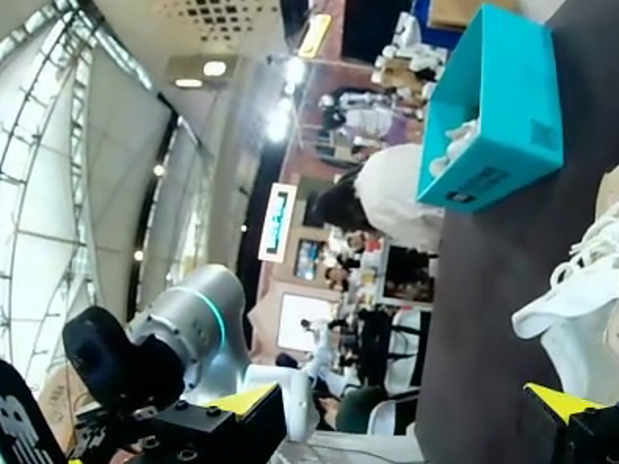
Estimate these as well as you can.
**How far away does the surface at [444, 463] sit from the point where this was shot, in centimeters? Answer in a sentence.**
The surface at [444, 463] is at a depth of 57.3 cm.

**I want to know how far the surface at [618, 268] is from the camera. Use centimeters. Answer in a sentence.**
The distance from the camera to the surface at [618, 268] is 15.4 cm.

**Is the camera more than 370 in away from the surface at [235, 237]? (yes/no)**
no

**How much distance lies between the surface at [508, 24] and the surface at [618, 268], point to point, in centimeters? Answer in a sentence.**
The distance of the surface at [508, 24] from the surface at [618, 268] is about 47.3 cm.

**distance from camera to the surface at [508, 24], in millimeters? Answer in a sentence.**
The estimated depth of the surface at [508, 24] from the camera is 405 mm.

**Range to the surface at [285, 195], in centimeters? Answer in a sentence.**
The estimated depth of the surface at [285, 195] from the camera is 746.7 cm.

